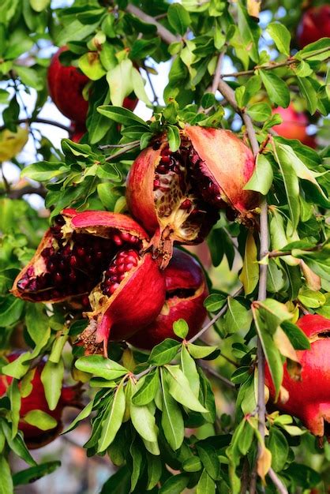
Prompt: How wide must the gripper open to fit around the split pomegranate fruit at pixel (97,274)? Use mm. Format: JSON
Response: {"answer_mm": 106}

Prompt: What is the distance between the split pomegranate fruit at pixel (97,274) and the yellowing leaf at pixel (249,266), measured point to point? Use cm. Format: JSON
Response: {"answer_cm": 13.6}

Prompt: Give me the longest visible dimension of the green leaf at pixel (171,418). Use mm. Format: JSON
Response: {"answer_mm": 57}

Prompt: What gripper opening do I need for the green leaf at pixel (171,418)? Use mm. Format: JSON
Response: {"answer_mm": 15}

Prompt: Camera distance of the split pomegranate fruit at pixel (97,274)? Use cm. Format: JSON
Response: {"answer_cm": 79.8}

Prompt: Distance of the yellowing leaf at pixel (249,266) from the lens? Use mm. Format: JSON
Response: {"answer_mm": 734}

